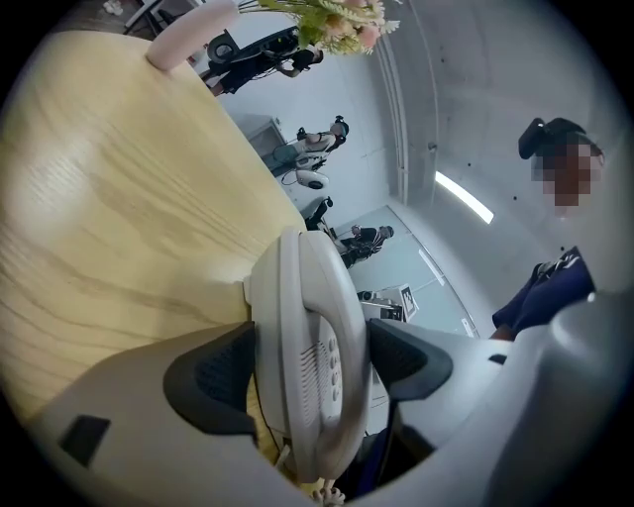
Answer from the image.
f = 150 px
Query: camera to point (375, 254) distance pls
[A] 4.66 m [B] 3.04 m
Result: B
Query: camera to point (358, 139) distance pls
[A] 1.28 m [B] 2.51 m [C] 0.65 m
Result: B
Query: camera to point (437, 314) distance pls
[A] 1.22 m [B] 0.74 m [C] 0.45 m [D] 2.02 m
Result: D
Query: camera to point (434, 307) distance pls
[A] 2.09 m [B] 0.98 m [C] 4.46 m
Result: A
Query: camera to point (318, 143) distance pls
[A] 2.79 m [B] 1.49 m [C] 5.23 m [D] 9.80 m
Result: B
Query: camera to point (356, 223) distance pls
[A] 6.80 m [B] 3.69 m
Result: B
Query: Length of the straight line joining point (318, 143) and point (358, 139)?
[A] 3.94 m [B] 2.54 m [C] 1.64 m
Result: C
